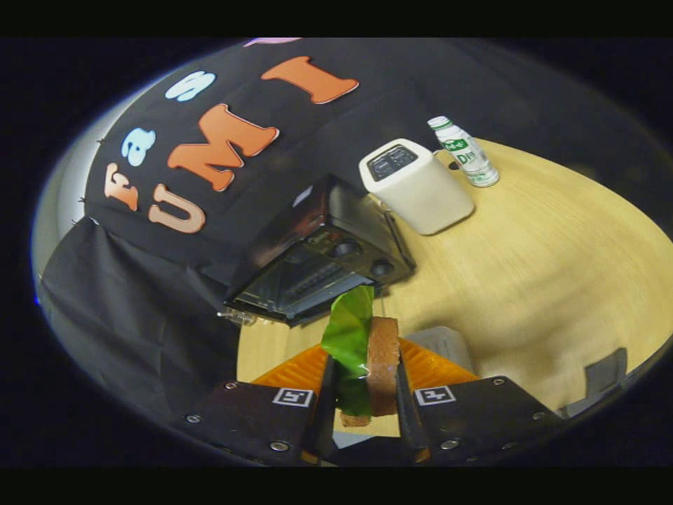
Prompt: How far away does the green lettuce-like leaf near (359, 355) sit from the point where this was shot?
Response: 10.6 cm

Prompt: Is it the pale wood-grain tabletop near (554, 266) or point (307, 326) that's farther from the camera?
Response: point (307, 326)

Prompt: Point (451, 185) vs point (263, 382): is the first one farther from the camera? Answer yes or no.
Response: yes

